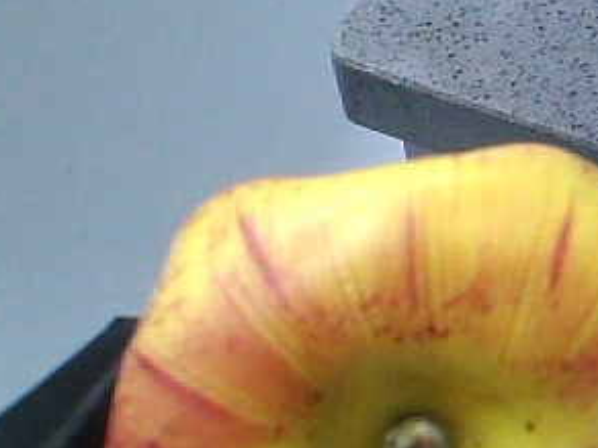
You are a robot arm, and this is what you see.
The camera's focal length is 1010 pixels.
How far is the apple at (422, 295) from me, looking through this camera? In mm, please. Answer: Roughly 90 millimetres.
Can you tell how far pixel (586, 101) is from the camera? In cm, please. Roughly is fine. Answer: Roughly 32 centimetres.
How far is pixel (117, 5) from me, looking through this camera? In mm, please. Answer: Roughly 1519 millimetres.
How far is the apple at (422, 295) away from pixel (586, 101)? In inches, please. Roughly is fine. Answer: Roughly 10 inches.
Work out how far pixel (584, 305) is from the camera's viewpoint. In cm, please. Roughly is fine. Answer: Roughly 9 centimetres.
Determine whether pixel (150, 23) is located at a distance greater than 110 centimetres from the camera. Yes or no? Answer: Yes.
